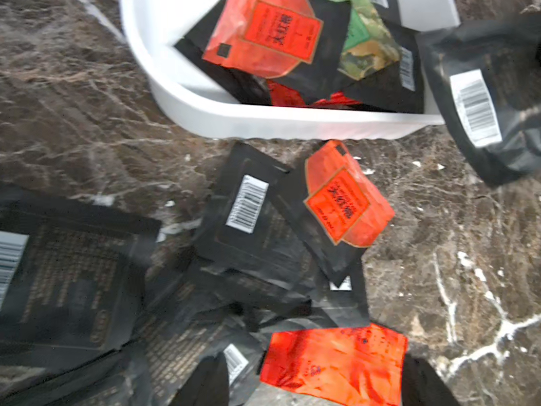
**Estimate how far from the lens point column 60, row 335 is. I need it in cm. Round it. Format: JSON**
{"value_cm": 19}

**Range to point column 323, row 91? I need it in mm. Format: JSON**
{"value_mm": 225}

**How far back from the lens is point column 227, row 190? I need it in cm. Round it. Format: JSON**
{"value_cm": 22}

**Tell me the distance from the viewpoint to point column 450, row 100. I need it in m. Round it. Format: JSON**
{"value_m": 0.14}

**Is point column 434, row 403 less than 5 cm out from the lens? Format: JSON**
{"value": false}

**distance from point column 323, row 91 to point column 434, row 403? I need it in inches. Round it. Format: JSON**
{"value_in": 8}

